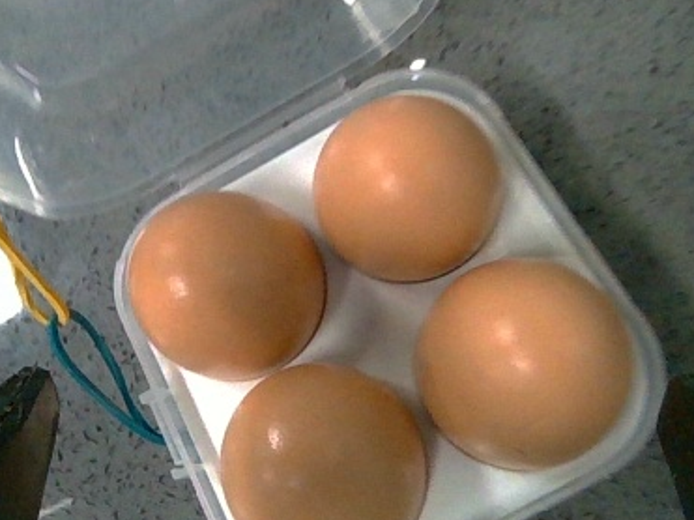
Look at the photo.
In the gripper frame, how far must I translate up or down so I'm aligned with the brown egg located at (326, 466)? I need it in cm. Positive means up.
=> -4
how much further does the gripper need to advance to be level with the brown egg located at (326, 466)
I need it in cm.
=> 2
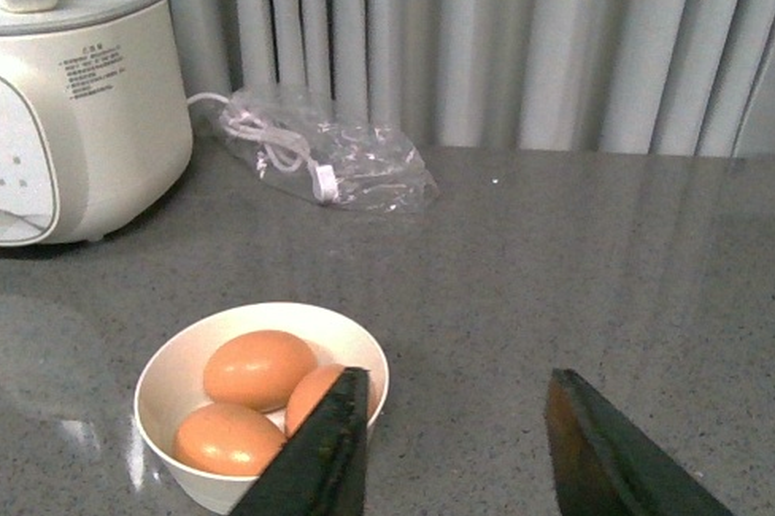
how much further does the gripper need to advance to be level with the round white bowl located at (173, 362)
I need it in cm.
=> 17
